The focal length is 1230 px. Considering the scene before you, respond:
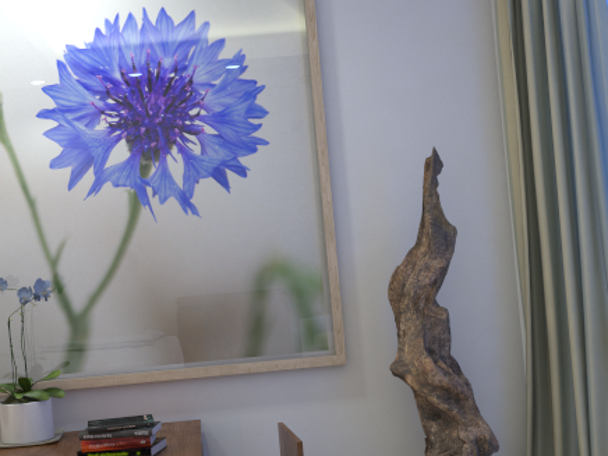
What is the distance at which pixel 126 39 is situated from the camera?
3895mm

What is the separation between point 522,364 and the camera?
402cm

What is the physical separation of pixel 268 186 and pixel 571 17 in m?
1.07

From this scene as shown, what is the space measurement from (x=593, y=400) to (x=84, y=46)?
191cm

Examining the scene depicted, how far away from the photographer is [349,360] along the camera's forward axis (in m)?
3.97

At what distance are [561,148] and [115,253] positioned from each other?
142 centimetres

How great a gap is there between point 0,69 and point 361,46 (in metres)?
1.16

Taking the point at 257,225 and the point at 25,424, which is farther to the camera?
the point at 257,225

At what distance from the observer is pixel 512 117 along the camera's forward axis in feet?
12.9

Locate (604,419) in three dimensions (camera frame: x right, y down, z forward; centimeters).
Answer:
(90, 57, 379)

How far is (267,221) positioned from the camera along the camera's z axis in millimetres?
3937

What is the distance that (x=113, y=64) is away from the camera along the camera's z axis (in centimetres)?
389

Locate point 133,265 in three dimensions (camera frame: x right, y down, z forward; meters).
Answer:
(-0.54, 0.12, 3.90)

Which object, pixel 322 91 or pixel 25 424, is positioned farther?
pixel 322 91

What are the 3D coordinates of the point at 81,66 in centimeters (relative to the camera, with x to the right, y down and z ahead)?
(-71, -51, 388)

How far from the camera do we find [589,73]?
373 centimetres

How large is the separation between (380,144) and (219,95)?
54cm

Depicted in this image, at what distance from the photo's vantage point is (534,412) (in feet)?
13.0

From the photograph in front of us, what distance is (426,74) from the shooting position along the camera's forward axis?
3.99 meters

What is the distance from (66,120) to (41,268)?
0.48 metres
